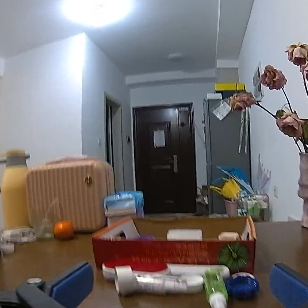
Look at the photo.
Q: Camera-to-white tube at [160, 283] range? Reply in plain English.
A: It's 1.3 feet away.
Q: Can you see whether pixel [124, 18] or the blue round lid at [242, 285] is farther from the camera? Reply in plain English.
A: Pixel [124, 18] lies farther out.
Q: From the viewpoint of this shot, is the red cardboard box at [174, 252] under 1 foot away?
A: No
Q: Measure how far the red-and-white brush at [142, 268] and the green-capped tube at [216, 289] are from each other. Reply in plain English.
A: I'd say 0.5 feet.
